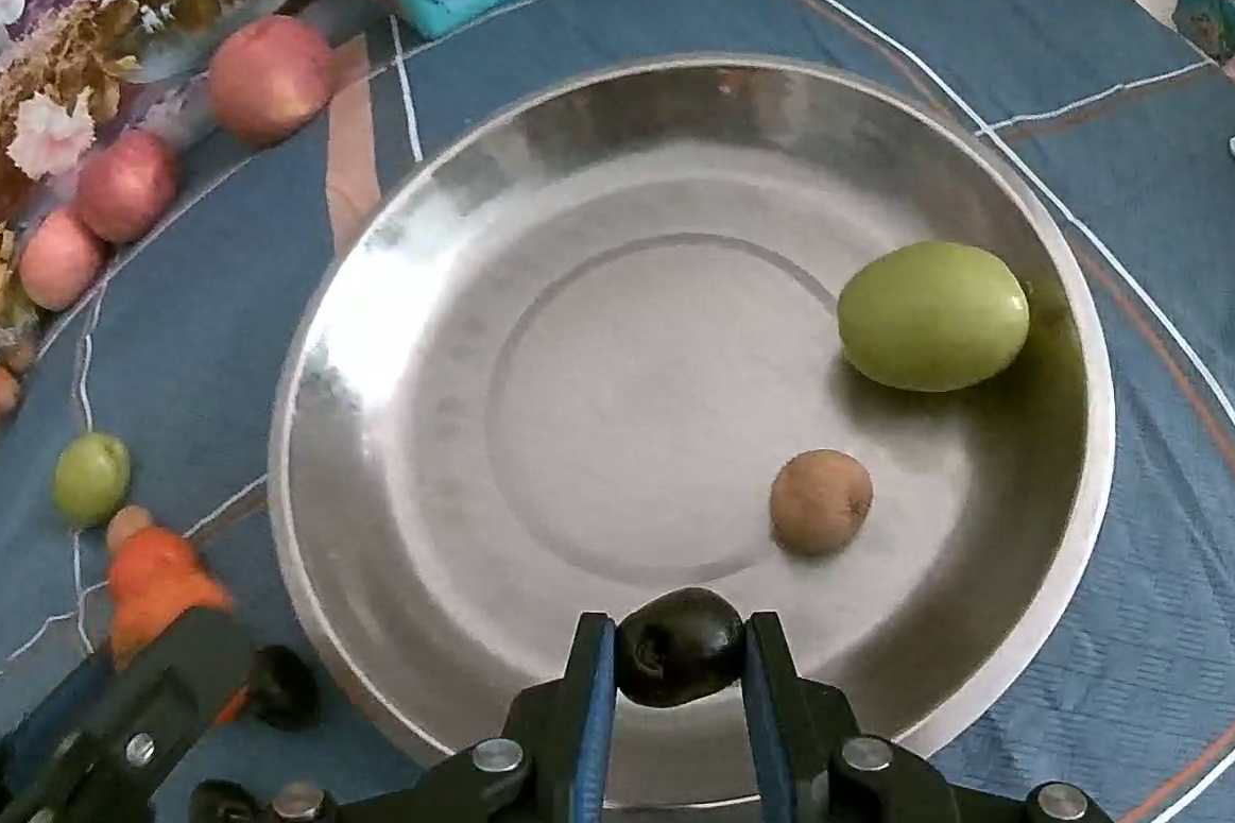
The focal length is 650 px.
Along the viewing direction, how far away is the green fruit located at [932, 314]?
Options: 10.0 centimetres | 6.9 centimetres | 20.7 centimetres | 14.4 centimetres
14.4 centimetres
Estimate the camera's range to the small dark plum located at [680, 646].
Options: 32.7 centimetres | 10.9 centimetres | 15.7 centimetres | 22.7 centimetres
10.9 centimetres
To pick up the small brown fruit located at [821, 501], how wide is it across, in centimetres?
2.5 centimetres
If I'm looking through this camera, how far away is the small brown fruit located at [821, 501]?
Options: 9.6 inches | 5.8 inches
5.8 inches
